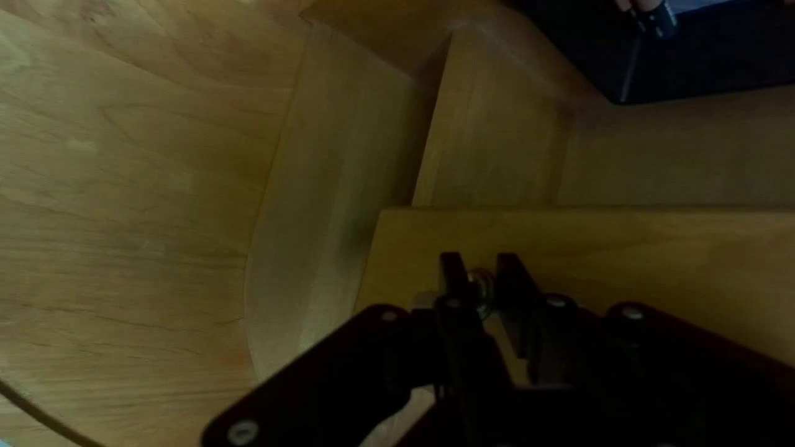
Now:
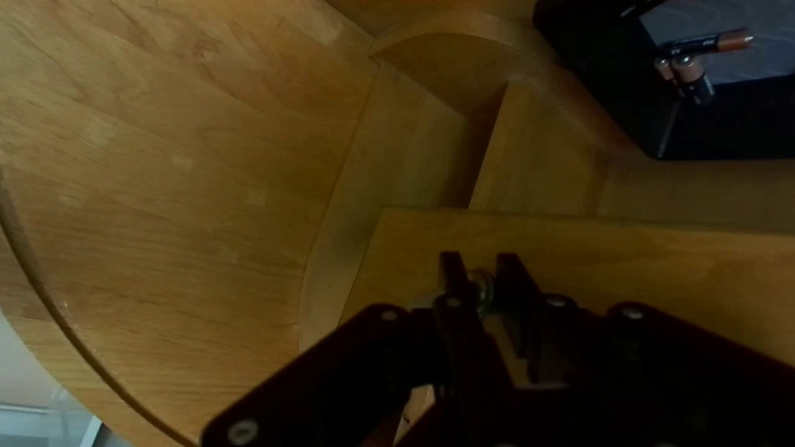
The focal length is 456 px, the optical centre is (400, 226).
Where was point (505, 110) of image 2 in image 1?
[452, 62]
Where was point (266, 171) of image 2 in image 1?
[189, 151]
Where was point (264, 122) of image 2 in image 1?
[179, 95]
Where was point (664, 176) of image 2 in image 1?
[630, 125]
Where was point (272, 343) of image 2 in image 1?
[217, 342]
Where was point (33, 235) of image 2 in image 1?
out of view
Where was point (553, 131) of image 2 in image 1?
[507, 84]
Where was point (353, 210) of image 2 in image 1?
[296, 189]
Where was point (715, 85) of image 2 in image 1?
[678, 14]
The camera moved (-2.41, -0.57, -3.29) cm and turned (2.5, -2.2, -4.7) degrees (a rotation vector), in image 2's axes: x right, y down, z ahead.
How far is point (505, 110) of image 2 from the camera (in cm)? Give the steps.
In image 1: (452, 62)
Lens distortion: small
Without the rotation = (452, 62) rotated by (-2.5, 2.2, 4.7) degrees = (481, 89)
Disparity in x = 481 − 505 = -24 px
Pixels from centre = 481 − 400 = 81 px
Depth = (focal length × move right − pixels from centre × move ahead) ÷ disparity = (456 × (-2.41) − 81 × (-3.29)) ÷ (-24) = (-1098.96 − (-266.49)) ÷ (-24) = -832.47 ÷ (-24) = 34.7 cm
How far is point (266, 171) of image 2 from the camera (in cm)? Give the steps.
In image 1: (189, 151)
Lens distortion: small
Without the rotation = (189, 151) rotated by (-2.5, 2.2, 4.7) degrees = (217, 156)
Disparity in x = 217 − 266 = -49 px
Pixels from centre = 217 − 400 = -183 px
Depth = (focal length × move right − pixels from centre × move ahead) ÷ disparity = (456 × (-2.41) − (-183) × (-3.29)) ÷ (-49) = (-1098.96 − 602.07) ÷ (-49) = -1701.03 ÷ (-49) = 34.7 cm
